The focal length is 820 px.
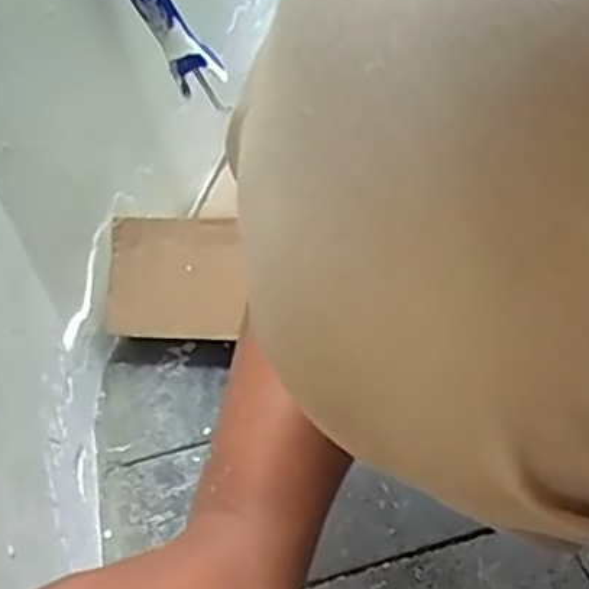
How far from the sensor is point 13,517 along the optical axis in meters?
0.42

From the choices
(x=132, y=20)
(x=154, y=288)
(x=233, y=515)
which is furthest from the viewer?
(x=132, y=20)

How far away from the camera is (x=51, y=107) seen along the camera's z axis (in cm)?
65.5

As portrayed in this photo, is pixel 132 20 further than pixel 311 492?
Yes

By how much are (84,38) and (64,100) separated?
63 mm

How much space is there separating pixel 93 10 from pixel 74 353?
27.6 cm

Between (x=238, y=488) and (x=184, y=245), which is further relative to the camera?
(x=184, y=245)

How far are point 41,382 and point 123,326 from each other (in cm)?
14.7

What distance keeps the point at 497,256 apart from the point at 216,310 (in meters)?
0.56

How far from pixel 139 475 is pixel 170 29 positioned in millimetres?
374

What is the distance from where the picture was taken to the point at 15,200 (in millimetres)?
609

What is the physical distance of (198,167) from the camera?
0.92 metres

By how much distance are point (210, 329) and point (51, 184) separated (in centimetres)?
15.9

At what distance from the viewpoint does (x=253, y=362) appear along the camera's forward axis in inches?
13.49

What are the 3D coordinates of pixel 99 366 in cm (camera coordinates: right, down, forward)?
(-16.1, 6.2, 70.6)

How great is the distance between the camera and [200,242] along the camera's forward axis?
2.298 ft

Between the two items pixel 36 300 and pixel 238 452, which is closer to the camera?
pixel 238 452

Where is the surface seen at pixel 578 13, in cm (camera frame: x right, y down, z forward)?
(3.9, -3.8, 11.4)

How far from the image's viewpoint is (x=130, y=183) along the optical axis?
0.78 metres

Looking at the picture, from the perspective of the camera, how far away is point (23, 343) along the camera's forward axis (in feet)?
1.77

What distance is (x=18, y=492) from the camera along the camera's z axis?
0.44 m

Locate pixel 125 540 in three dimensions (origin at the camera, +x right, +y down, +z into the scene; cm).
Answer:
(-11.9, 17.3, 57.7)

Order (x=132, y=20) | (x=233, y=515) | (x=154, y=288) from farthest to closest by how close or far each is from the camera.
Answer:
1. (x=132, y=20)
2. (x=154, y=288)
3. (x=233, y=515)
